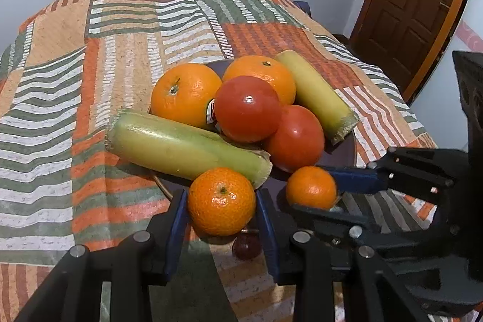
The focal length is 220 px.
| the red tomato seen at x=247, y=104 width estimate | 4.4 cm |
| the red tomato seen at x=247, y=104/the dark plate seen at x=340, y=156 farther from lens | the dark plate |
| the dark plate seen at x=340, y=156 to the red tomato seen at x=247, y=104 straight line | 10.9 cm |
